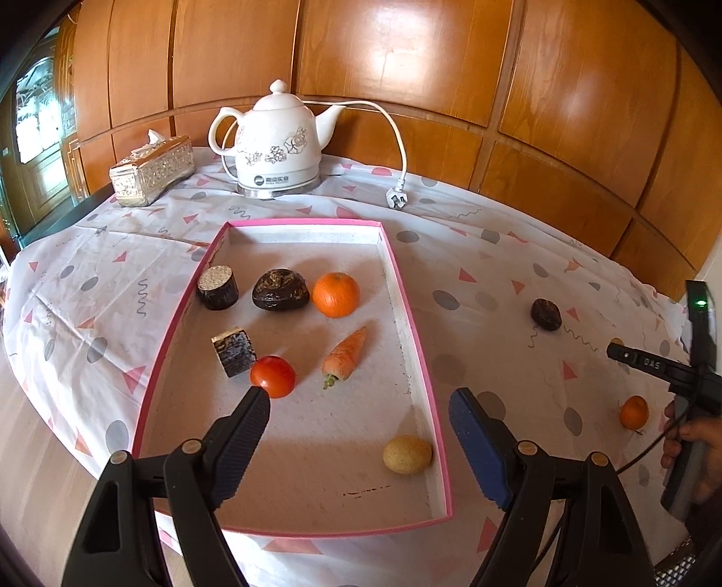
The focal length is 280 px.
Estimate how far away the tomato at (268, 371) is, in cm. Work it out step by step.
Real size ~ 3.0 cm
Edges: (255, 362), (292, 389)
Size in the image = sqrt((292 - 255)**2 + (389 - 362)**2) = 46 px
Depth = focal length * real size / size in the image = 280 * 3.0 / 46 = 18.3 cm
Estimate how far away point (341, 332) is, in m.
0.230
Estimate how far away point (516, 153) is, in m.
0.389
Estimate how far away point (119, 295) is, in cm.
23.3
